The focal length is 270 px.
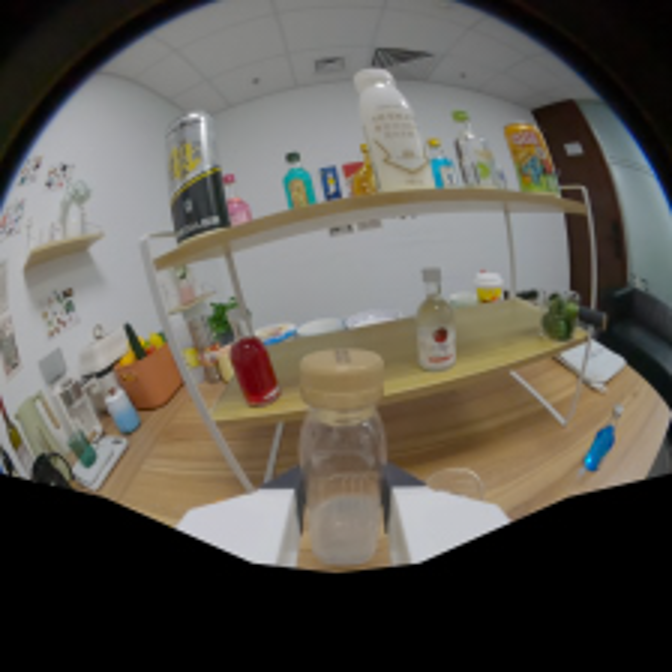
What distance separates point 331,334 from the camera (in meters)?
0.41

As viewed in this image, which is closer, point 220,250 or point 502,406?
point 220,250

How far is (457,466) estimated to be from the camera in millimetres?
298

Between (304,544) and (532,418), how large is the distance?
0.39 m

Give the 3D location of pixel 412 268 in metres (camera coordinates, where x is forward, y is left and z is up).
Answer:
(2.015, -0.619, 0.563)

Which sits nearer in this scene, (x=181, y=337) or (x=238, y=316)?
(x=238, y=316)

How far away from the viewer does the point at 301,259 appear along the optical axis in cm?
197.5

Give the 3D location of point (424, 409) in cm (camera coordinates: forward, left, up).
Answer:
(43.3, -15.6, -12.7)

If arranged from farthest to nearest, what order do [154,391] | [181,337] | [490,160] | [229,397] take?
[181,337], [154,391], [229,397], [490,160]

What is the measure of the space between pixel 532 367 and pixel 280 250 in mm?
1881

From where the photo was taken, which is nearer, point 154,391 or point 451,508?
point 451,508

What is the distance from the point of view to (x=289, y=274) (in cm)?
201.3

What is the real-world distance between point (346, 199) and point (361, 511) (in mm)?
196

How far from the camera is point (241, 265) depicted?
1.97 meters

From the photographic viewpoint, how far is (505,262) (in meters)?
1.99

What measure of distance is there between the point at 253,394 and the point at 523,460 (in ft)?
1.18

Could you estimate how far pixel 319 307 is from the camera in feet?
6.95

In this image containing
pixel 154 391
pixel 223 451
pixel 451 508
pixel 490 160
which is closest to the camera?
pixel 451 508

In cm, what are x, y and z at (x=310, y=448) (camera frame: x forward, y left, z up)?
(10.4, 1.1, -4.7)

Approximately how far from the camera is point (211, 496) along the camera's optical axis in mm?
316

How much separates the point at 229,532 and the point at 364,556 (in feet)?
0.33

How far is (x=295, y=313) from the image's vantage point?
83.78 inches

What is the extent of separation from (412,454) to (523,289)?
8.346 ft
